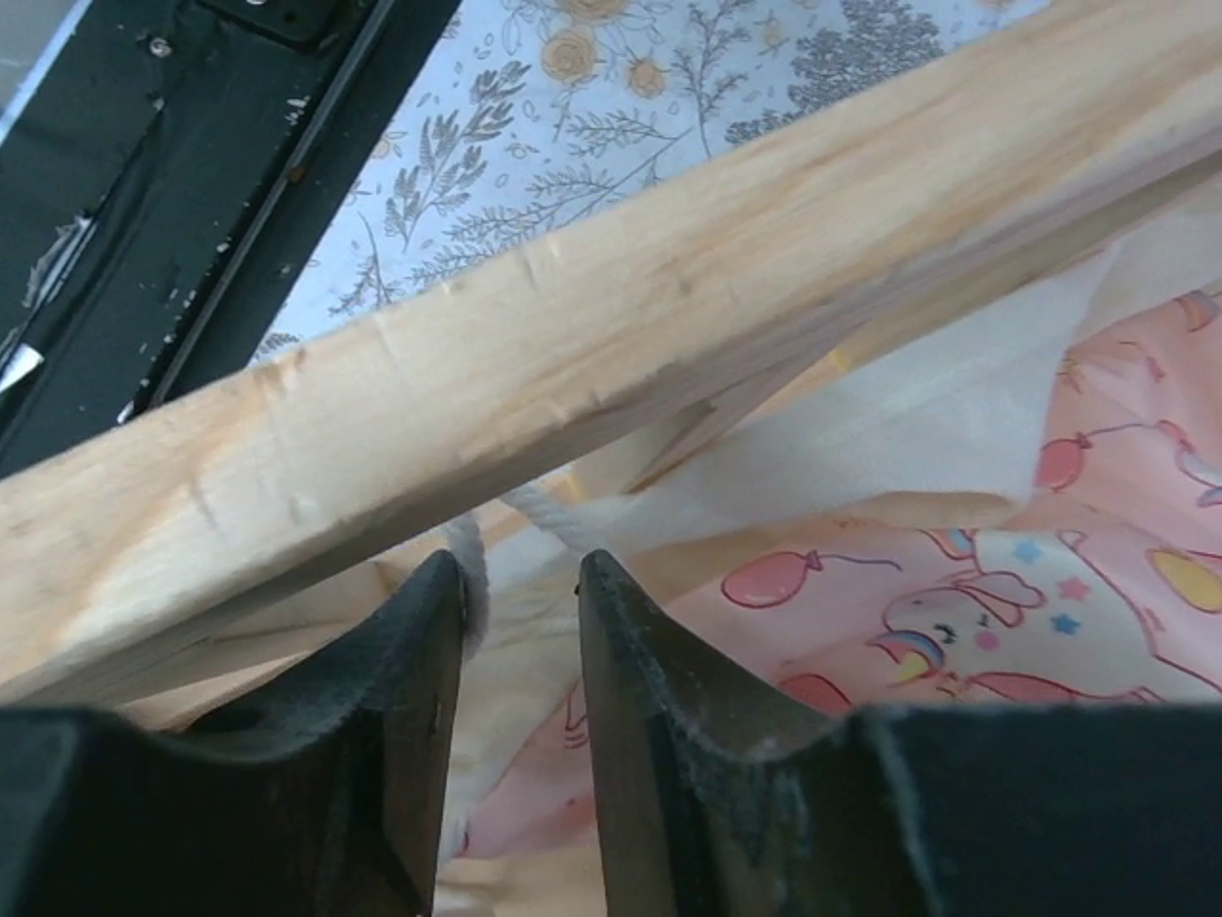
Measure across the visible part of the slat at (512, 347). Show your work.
Real span ≈ 1.8 cm
Opposite edges: (477, 269), (564, 460)
Span in pixels = √((564 - 477)² + (460 - 269)²) = 210 px
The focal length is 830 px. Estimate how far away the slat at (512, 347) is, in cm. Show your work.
Distance from the camera = focal length × real span / span in pixels = 830 × 1.8 / 210 = 7.1 cm
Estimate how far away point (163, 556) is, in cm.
6.6
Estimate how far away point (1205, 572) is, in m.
0.15
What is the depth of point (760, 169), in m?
0.07
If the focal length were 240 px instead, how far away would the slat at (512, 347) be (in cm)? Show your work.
Distance from the camera = focal length × real span / span in pixels = 240 × 1.8 / 210 = 2.1 cm
